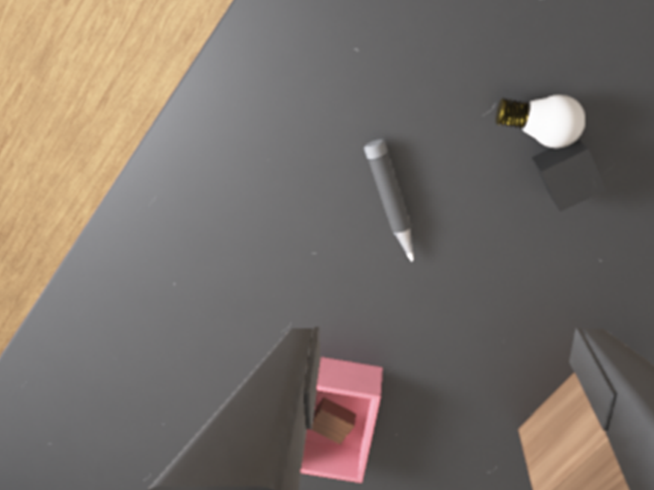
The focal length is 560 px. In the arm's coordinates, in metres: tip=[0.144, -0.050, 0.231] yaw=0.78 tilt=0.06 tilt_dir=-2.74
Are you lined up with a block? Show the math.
Block: pixel (571, 455)
Where the gripper would land: (427, 152)
Error right in the picture ≈ 0.107 m
Error up in the picture ≈ -0.197 m
Picture right, in the arm's axes = (cos(yaw), sin(yaw)) = (cos(0.78), sin(0.78)) = (0.711, 0.703)
Picture up, in the arm's axes = (-sin(yaw), cos(yaw)) = (-0.703, 0.711)
Move = error right × picture right + error up × picture up = 0.107 × (0.711, 0.703) + (-0.197) × (-0.703, 0.711) = (0.215, -0.065) m
Target = tip + move = (0.144, -0.050) + (0.215, -0.065) = (0.359, -0.115) m
Length of the move = √(0.215² + (-0.065)²) = 0.225 m
Lined up (within 0.02 m)? 0.225 ≥ 0.02, so no
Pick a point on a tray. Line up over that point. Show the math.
Tray: pixel (349, 449)
Where the gripper would land: (427, 152)
Error right in the picture ≈ -0.054 m
Error up in the picture ≈ -0.261 m
Picture right, in the arm's axes = (cos(yaw), sin(yaw)) = (cos(0.78), sin(0.78)) = (0.711, 0.703)
Picture up, in the arm's axes = (-sin(yaw), cos(yaw)) = (-0.703, 0.711)
Move = error right × picture right + error up × picture up = -0.054 × (0.711, 0.703) + (-0.261) × (-0.703, 0.711) = (0.145, -0.224) m
Target = tip + move = (0.144, -0.050) + (0.145, -0.224) = (0.289, -0.274) m
Length of the move = √(0.145² + (-0.224)²) = 0.267 m
Already lined up (within 0.02 m)? 0.267 ≥ 0.02, so no
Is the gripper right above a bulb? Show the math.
Bulb: pixel (544, 118)
Where the gripper would land: (427, 152)
Error right in the picture ≈ 0.066 m
Error up in the picture ≈ 0.029 m
Picture right, in the arm's axes = (cos(yaw), sin(yaw)) = (cos(0.78), sin(0.78)) = (0.711, 0.703)
Picture up, in the arm's axes = (-sin(yaw), cos(yaw)) = (-0.703, 0.711)
Move = error right × picture right + error up × picture up = 0.066 × (0.711, 0.703) + 0.029 × (-0.703, 0.711) = (0.027, 0.067) m
Target = tip + move = (0.144, -0.050) + (0.027, 0.067) = (0.171, 0.017) m
Length of the move = √(0.027² + 0.067²) = 0.072 m
Lined up (within 0.02 m)? 0.072 ≥ 0.02, so no
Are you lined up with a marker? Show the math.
Marker: pixel (390, 192)
Where the gripper would land: (427, 152)
Error right in the picture ≈ -0.023 m
Error up in the picture ≈ -0.023 m
Picture right, in the arm's axes = (cos(yaw), sin(yaw)) = (cos(0.78), sin(0.78)) = (0.711, 0.703)
Picture up, in the arm's axes = (-sin(yaw), cos(yaw)) = (-0.703, 0.711)
Move = error right × picture right + error up × picture up = -0.023 × (0.711, 0.703) + (-0.023) × (-0.703, 0.711) = (0.000, -0.033) m
Target = tip + move = (0.144, -0.050) + (0.000, -0.033) = (0.144, -0.083) m
Length of the move = √(0.000² + (-0.033)²) = 0.033 m
Lined up (within 0.02 m)? 0.033 ≥ 0.02, so no
